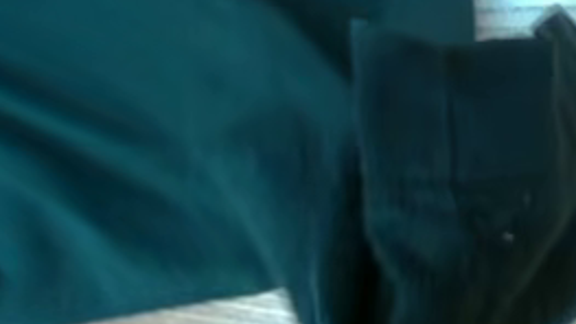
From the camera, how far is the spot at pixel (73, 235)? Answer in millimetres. roughly 388 mm
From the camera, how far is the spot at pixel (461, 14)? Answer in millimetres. roughly 314 mm
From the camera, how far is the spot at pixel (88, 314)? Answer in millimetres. roughly 407 mm
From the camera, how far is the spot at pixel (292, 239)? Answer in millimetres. roughly 351 mm
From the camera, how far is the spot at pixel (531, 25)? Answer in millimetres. roughly 312 mm
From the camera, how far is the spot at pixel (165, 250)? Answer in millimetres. roughly 378 mm
